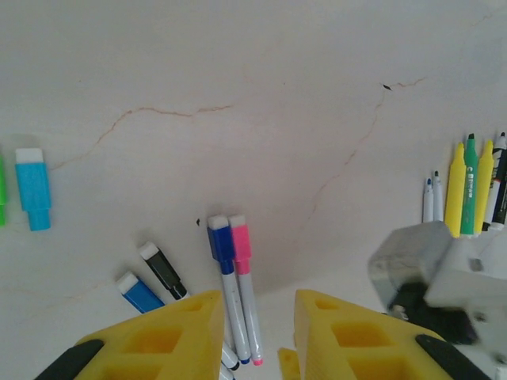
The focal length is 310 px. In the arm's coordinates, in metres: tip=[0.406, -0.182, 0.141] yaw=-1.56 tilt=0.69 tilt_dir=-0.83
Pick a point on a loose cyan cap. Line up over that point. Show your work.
Loose cyan cap: at (34, 191)
Spot straight below the gripper: (160, 244)
Offset right in the picture ≈ -0.065 m
Offset up in the picture ≈ 0.035 m
Picture right, in the arm's axes = (cos(yaw), sin(yaw)) = (cos(-1.56), sin(-1.56)) = (0.011, -1.000)
Picture up, in the arm's axes = (-sin(yaw), cos(yaw)) = (1.000, 0.011)
Move = offset right × picture right + offset up × picture up = -0.065 × (0.011, -1.000) + 0.035 × (1.000, 0.011) = (0.034, 0.065) m
Goal = tip + move = (0.406, -0.182) + (0.034, 0.065) = (0.440, -0.117) m
Length of the move = √(0.034² + 0.065²) = 0.073 m
Lined up to begin with (within 0.02 m)? 0.073 ≥ 0.02, so no
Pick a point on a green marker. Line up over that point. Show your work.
Green marker: at (469, 186)
Spot straight below the gripper: (160, 244)
Offset right in the picture ≈ 0.346 m
Offset up in the picture ≈ 0.032 m
Picture right, in the arm's axes = (cos(yaw), sin(yaw)) = (cos(-1.56), sin(-1.56)) = (0.011, -1.000)
Picture up, in the arm's axes = (-sin(yaw), cos(yaw)) = (1.000, 0.011)
Move = offset right × picture right + offset up × picture up = 0.346 × (0.011, -1.000) + 0.032 × (1.000, 0.011) = (0.036, -0.346) m
Goal = tip + move = (0.406, -0.182) + (0.036, -0.346) = (0.442, -0.528) m
Length of the move = √(0.036² + (-0.346)²) = 0.348 m
Lined up to begin with (within 0.02 m)? 0.348 ≥ 0.02, so no
